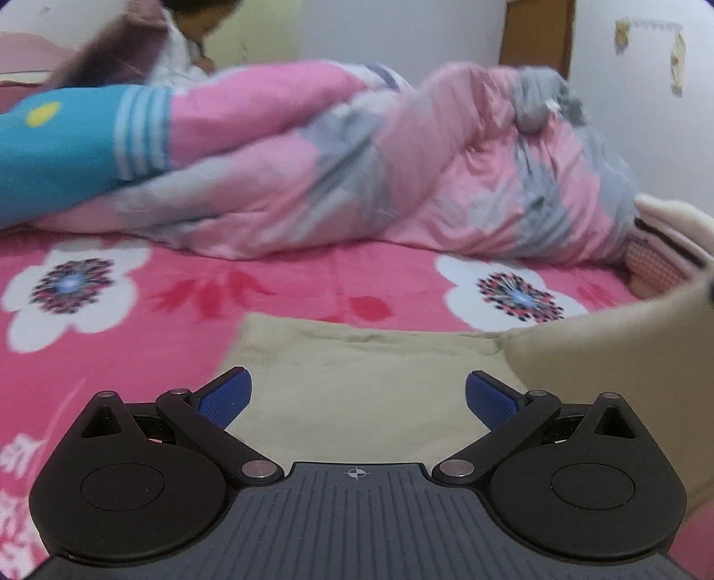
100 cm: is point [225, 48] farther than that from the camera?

yes

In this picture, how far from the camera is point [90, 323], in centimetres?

approx. 25.7 cm

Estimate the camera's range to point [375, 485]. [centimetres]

approx. 5.8 cm

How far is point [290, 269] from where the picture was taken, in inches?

approx. 15.8 in

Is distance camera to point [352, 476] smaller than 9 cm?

yes

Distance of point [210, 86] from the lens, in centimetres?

approx. 38.4 cm

